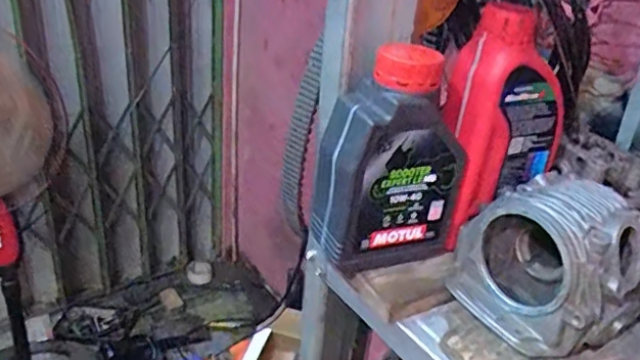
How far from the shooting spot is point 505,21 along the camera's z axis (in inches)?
18.48

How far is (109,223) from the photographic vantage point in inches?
77.83

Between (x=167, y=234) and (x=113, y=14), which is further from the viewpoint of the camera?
(x=167, y=234)

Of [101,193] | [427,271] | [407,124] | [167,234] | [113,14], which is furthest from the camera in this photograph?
[167,234]

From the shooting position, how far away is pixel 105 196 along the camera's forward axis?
1.918m

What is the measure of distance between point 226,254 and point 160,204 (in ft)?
1.129

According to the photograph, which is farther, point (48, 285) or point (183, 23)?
point (48, 285)

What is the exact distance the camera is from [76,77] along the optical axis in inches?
61.25

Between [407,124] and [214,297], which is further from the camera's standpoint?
[214,297]

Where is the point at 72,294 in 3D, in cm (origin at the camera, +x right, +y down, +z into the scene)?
(-84.6, 38.9, 203.6)

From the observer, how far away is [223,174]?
2089mm

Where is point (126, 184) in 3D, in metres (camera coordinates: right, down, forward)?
(-0.630, 0.015, 1.940)

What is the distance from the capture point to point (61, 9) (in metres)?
1.474

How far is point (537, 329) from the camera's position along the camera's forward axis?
0.462m

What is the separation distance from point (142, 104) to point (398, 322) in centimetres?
145.3

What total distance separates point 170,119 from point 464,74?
1496 mm

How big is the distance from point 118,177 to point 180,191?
0.742 ft

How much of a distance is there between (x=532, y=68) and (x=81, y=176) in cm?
161.2

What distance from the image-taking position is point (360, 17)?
0.487m

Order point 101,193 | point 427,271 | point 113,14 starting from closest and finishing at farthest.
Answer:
point 427,271 < point 113,14 < point 101,193

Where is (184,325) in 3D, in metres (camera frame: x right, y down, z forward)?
(-0.428, 0.460, 1.883)

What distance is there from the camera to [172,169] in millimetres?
1987

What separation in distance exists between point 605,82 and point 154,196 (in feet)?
4.987
